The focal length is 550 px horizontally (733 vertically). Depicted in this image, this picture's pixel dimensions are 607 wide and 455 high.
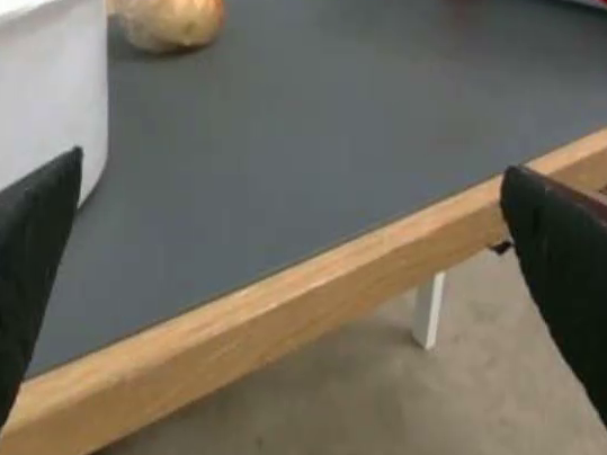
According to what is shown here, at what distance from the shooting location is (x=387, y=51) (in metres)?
0.460

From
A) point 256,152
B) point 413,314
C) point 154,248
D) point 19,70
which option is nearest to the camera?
point 19,70

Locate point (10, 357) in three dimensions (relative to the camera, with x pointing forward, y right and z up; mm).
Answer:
(96, -53, -18)

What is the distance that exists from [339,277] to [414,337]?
119.7 cm

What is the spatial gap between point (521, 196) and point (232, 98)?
0.980ft

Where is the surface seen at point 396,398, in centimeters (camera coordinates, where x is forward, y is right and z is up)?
(128.5, 20.7, -28.7)

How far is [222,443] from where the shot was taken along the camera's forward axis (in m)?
1.186

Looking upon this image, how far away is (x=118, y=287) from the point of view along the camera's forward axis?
0.256 m

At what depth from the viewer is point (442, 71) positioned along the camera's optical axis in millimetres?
427

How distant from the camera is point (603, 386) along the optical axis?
4.10 inches

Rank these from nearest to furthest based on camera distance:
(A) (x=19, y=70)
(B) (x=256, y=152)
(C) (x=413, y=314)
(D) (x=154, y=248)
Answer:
(A) (x=19, y=70) → (D) (x=154, y=248) → (B) (x=256, y=152) → (C) (x=413, y=314)

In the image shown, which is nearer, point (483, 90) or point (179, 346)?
point (179, 346)

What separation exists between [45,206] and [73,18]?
6.50 inches

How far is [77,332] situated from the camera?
0.235m

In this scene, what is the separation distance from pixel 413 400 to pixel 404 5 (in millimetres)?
873

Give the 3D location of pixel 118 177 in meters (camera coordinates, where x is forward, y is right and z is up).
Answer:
(0.322, -0.112, 0.023)

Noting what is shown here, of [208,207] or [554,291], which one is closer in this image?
[554,291]

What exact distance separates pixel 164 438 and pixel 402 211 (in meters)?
1.017

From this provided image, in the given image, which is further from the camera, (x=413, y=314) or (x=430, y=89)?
(x=413, y=314)

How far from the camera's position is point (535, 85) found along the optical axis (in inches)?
15.99

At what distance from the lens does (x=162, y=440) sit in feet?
3.882

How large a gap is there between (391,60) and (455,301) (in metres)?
1.159

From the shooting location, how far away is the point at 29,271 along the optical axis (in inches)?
4.02
